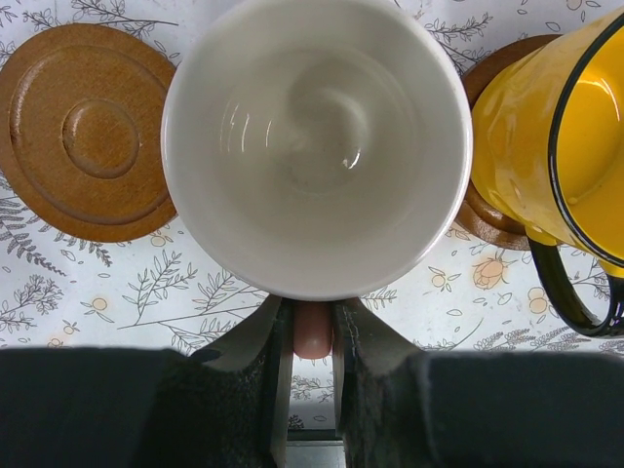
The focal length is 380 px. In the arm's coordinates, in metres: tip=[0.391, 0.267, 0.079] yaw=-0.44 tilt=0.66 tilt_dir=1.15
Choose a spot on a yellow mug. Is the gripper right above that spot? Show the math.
Yellow mug: pixel (549, 160)
Spot straight below the gripper: (313, 286)
Offset right in the picture ≈ 0.074 m
Offset up in the picture ≈ 0.048 m
Picture right, in the arm's axes = (cos(yaw), sin(yaw)) = (cos(-0.44), sin(-0.44)) = (0.905, -0.426)
Picture up, in the arm's axes = (-sin(yaw), cos(yaw)) = (0.426, 0.905)
Move = offset right × picture right + offset up × picture up = 0.074 × (0.905, -0.426) + 0.048 × (0.426, 0.905) = (0.087, 0.012) m
New position = tip + move = (0.391, 0.267) + (0.087, 0.012) = (0.478, 0.279) m
Length of the move = √(0.087² + 0.012²) = 0.088 m
Lined up (within 0.02 m)? 0.088 ≥ 0.02, so no
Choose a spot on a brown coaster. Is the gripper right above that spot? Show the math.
Brown coaster: pixel (83, 88)
Spot straight below the gripper: (313, 286)
Offset right in the picture ≈ -0.118 m
Offset up in the picture ≈ 0.084 m
Picture right, in the arm's axes = (cos(yaw), sin(yaw)) = (cos(-0.44), sin(-0.44)) = (0.905, -0.426)
Picture up, in the arm's axes = (-sin(yaw), cos(yaw)) = (0.426, 0.905)
Move = offset right × picture right + offset up × picture up = -0.118 × (0.905, -0.426) + 0.084 × (0.426, 0.905) = (-0.071, 0.126) m
New position = tip + move = (0.391, 0.267) + (-0.071, 0.126) = (0.320, 0.393) m
Length of the move = √((-0.071)² + 0.126²) = 0.145 m
Lined up (within 0.02 m)? 0.145 ≥ 0.02, so no
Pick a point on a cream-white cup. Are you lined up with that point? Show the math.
Cream-white cup: pixel (317, 136)
Spot straight below the gripper: (313, 286)
Offset right in the picture ≈ 0.002 m
Offset up in the picture ≈ 0.057 m
Picture right, in the arm's axes = (cos(yaw), sin(yaw)) = (cos(-0.44), sin(-0.44)) = (0.905, -0.426)
Picture up, in the arm's axes = (-sin(yaw), cos(yaw)) = (0.426, 0.905)
Move = offset right × picture right + offset up × picture up = 0.002 × (0.905, -0.426) + 0.057 × (0.426, 0.905) = (0.026, 0.051) m
New position = tip + move = (0.391, 0.267) + (0.026, 0.051) = (0.417, 0.318) m
Length of the move = √(0.026² + 0.051²) = 0.057 m
Lined up (within 0.02 m)? 0.057 ≥ 0.02, so no
